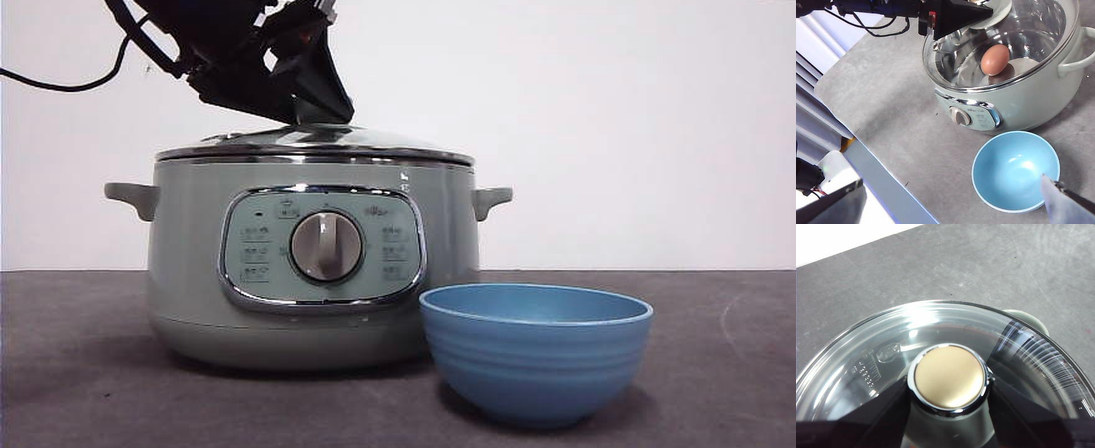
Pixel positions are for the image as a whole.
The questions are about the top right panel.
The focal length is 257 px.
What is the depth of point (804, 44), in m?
1.280
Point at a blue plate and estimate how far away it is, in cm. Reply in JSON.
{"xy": [1015, 171], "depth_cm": 39.8}
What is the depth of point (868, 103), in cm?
64.7
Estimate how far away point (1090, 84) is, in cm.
43.4
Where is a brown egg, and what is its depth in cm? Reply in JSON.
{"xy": [996, 59], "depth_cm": 43.0}
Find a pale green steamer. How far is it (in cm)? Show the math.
Location: (1029, 108)
Opposite edges: (941, 104), (1080, 25)
Apparent size = √((1080 - 941)² + (104 - 25)²) = 160 px
Actual size ≈ 21.8 cm
Distance from the camera = focal length × actual size / apparent size = 257 × 21.8 / 160 = 35.0 cm
